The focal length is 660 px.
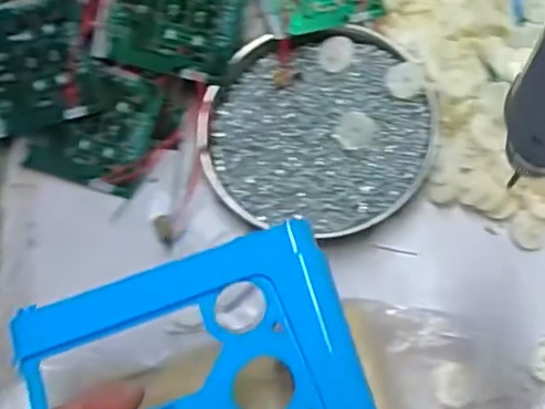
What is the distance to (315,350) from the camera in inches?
11.10

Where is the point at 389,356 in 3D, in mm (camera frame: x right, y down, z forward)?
(62, 79, 342)

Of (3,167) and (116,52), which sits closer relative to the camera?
(116,52)

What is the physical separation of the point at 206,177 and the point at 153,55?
0.261ft

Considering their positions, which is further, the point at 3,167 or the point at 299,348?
the point at 3,167

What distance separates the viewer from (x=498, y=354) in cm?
35.3

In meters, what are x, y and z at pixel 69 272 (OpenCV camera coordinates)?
(-0.111, 0.038, 0.415)

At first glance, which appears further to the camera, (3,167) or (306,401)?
(3,167)

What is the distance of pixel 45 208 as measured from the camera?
43.2cm

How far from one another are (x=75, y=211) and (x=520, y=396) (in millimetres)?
278

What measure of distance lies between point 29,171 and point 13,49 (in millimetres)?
74

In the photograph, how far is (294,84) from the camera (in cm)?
41.6

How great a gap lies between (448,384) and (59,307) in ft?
0.63

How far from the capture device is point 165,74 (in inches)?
16.22

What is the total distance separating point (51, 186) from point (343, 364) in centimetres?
23.3

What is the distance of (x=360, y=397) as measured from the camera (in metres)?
0.28

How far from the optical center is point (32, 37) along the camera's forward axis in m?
0.41

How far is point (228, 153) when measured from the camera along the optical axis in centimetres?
41.2

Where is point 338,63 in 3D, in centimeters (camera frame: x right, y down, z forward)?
(4.2, -8.9, 40.9)

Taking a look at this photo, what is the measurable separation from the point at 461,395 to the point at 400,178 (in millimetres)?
125

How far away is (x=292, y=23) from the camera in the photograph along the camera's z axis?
39.7 centimetres

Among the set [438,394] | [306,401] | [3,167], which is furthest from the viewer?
[3,167]

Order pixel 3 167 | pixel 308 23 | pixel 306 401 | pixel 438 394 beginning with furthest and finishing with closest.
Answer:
pixel 3 167 → pixel 308 23 → pixel 438 394 → pixel 306 401
